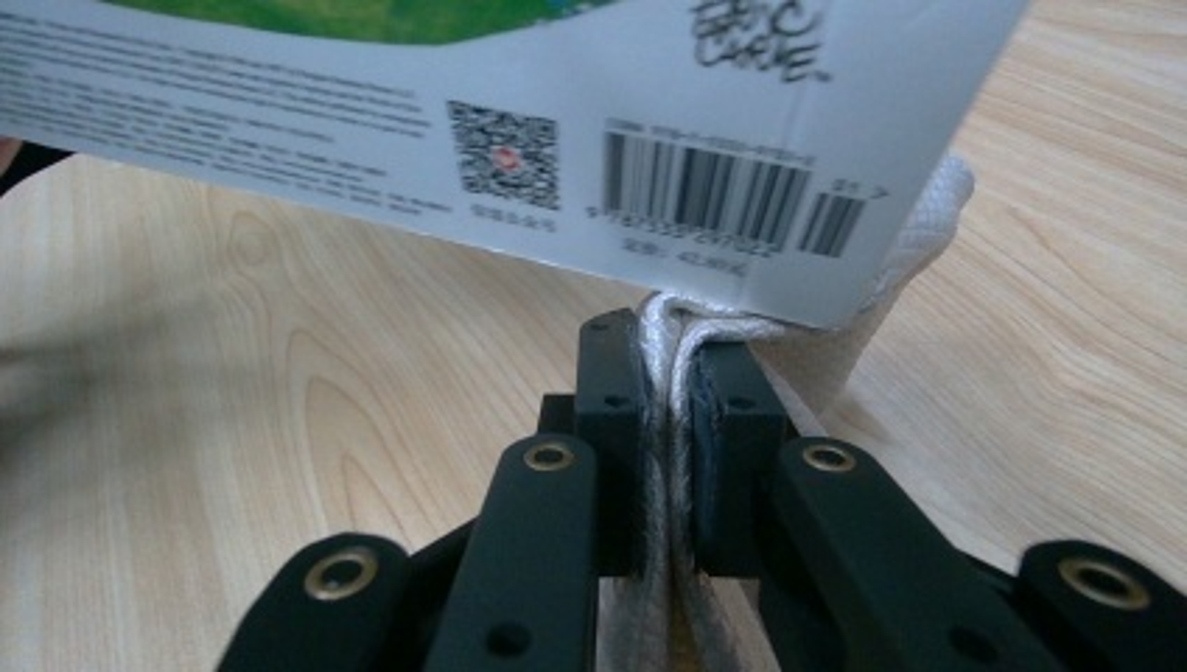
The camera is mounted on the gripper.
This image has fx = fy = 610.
> For a 31 millimeters opening, is the QR code at column 505, row 141 narrow enough?
yes
> What's the camera depth reading for the cloth at column 804, row 357? Use a full sentence.
From the lens, the cloth at column 804, row 357 is about 111 millimeters away.
> What's the distance from my viewpoint to the QR code at column 505, row 141? Use a full sentence.
Judging by eye, the QR code at column 505, row 141 is 79 millimeters from the camera.
